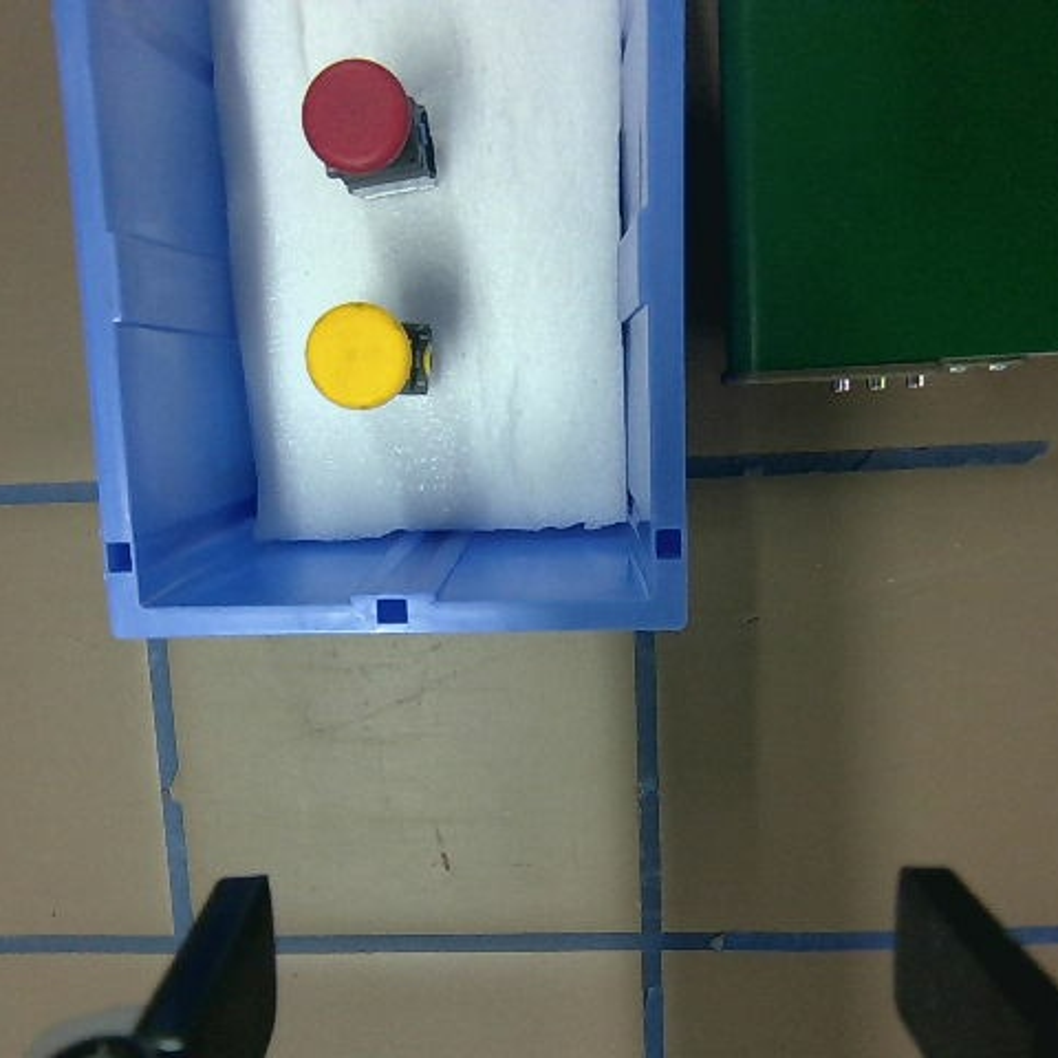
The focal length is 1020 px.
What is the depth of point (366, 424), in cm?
44.8
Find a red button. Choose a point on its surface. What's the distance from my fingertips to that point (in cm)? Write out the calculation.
Where the fingertips would meet: pixel (577, 899), depth ~ 16.0 cm
Red button: pixel (355, 115), depth ~ 35.5 cm
Ahead = object depth - fingertip depth = 35.5 - 16.0 = 19.5 cm
Right of the fingertips ~ -6.2 cm
Down from the fingertips ~ -20.2 cm
Total distance = sqrt(ahead**2 + right**2 + down**2) = sqrt(19.5**2 + (-6.2)**2 + (-20.2)**2) = 28.8 cm
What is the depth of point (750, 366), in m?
0.40
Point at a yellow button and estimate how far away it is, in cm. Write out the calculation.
Pixel: (355, 347)
Edge pixels: (359, 303), (359, 408)
Apparent size = 408 - 303 = 105 px
Real size ~ 3.8 cm
Distance from the camera = focal length * real size / apparent size = 1020 * 3.8 / 105 = 36.9 cm
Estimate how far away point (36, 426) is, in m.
0.49
